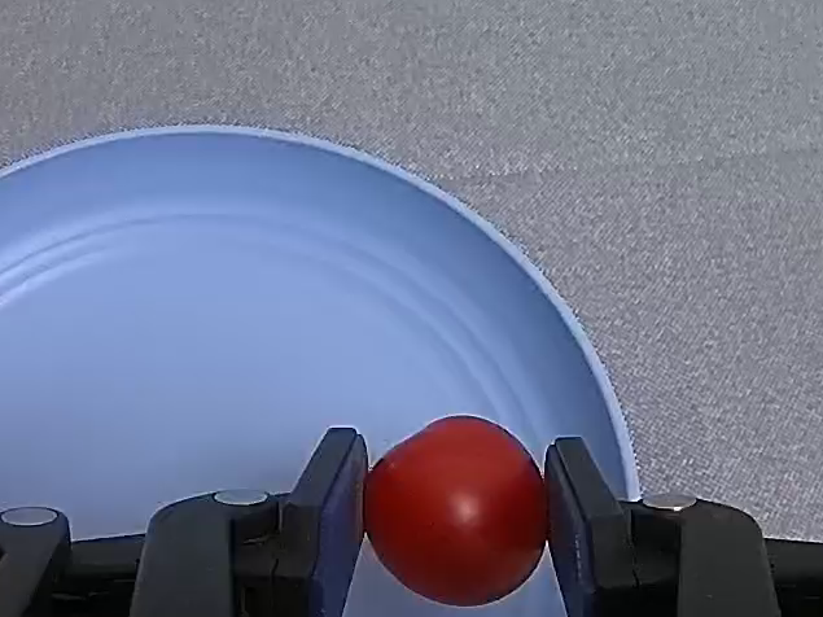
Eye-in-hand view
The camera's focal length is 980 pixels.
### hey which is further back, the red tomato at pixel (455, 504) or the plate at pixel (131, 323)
The plate.

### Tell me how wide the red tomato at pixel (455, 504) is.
27 millimetres.

